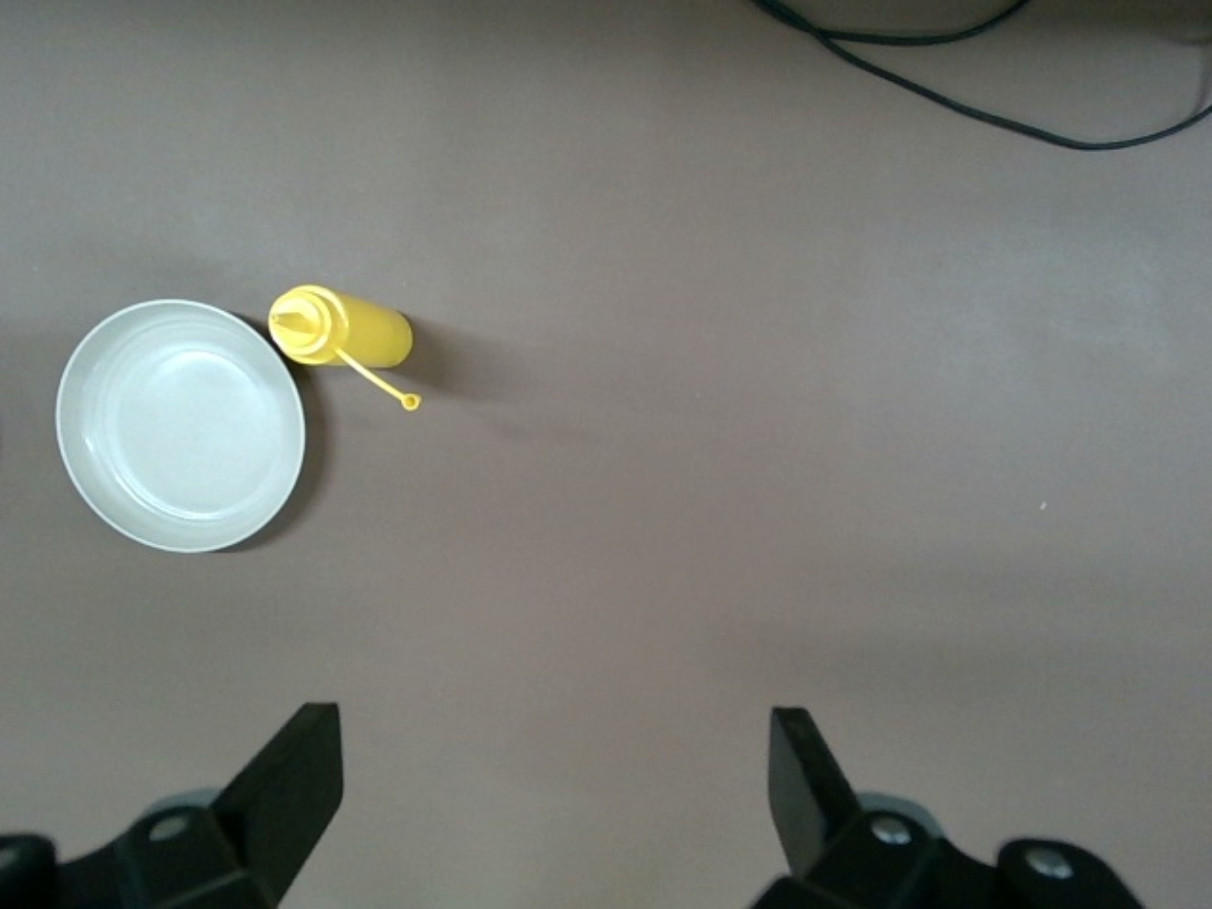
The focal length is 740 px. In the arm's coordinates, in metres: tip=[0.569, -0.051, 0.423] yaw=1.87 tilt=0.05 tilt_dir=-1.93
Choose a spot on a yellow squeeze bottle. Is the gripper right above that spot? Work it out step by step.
Yellow squeeze bottle: at (322, 326)
Where the gripper would land: (614, 488)
Error right in the picture ~ -0.165 m
Error up in the picture ~ 0.116 m
Picture right, in the arm's axes = (cos(yaw), sin(yaw)) = (cos(1.87), sin(1.87)) = (-0.295, 0.956)
Picture up, in the arm's axes = (-sin(yaw), cos(yaw)) = (-0.956, -0.295)
Move = error right * picture right + error up * picture up = -0.165 * (-0.295, 0.956) + 0.116 * (-0.956, -0.295) = (-0.062, -0.192) m
Target = tip + move = (0.569, -0.051) + (-0.062, -0.192) = (0.507, -0.243) m
Distance to move = sqrt((-0.062)**2 + (-0.192)**2) = 0.202 m
Lined up (within 0.02 m)? 0.202 >= 0.02, so no
